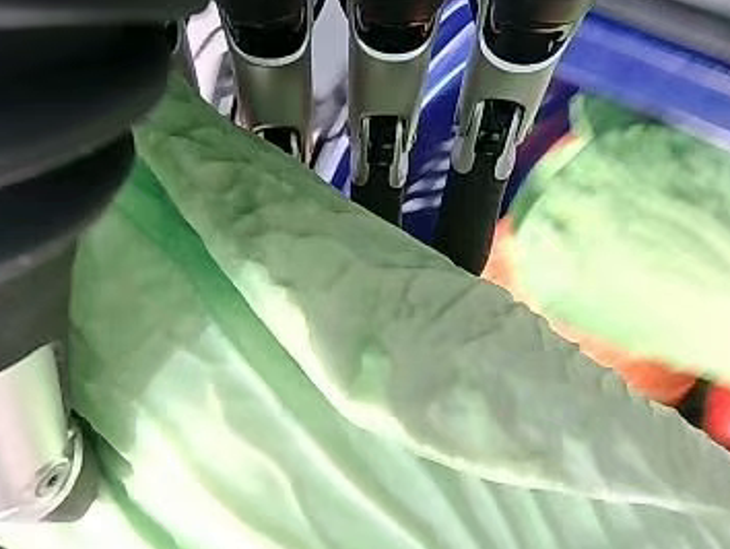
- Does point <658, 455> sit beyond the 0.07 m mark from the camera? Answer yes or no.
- yes
